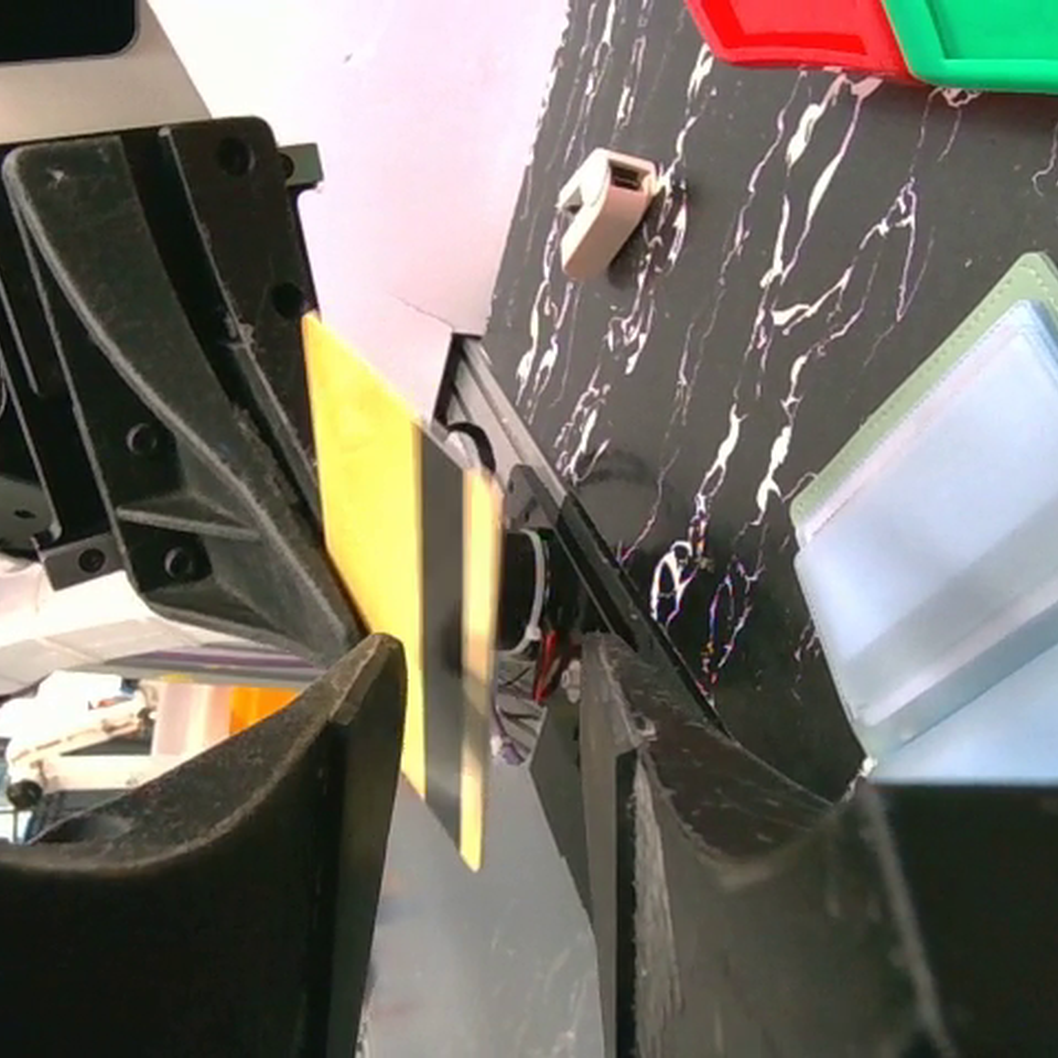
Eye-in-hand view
Operator: Determine the physical width of the small pinkish-white clip. [meters] Reply in plain English.
Robot: Width-wise, the small pinkish-white clip comes in at 0.060 metres.
Operator: Estimate how far from the lens the small pinkish-white clip is. [meters] Reply in plain English.
Robot: The range from the camera to the small pinkish-white clip is 0.435 metres.
